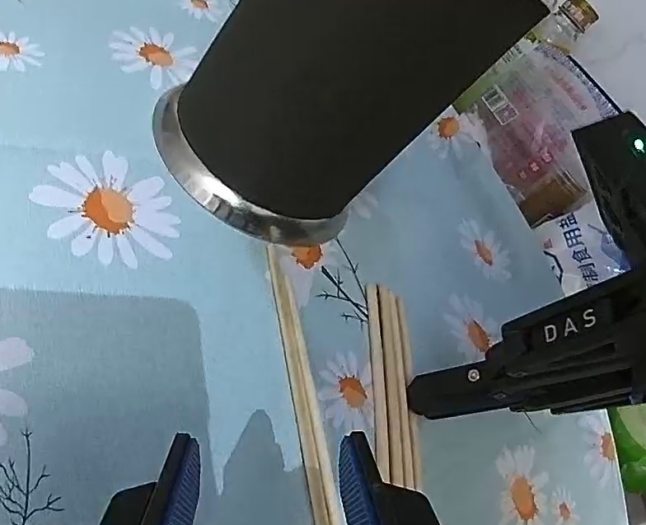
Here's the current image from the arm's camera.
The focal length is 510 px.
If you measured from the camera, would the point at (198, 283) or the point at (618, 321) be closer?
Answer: The point at (618, 321) is closer to the camera.
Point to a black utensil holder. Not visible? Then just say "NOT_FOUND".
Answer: (353, 43)
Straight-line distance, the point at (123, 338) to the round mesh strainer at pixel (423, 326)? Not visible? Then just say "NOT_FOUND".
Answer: NOT_FOUND
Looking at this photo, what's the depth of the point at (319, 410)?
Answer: About 20.0 centimeters.
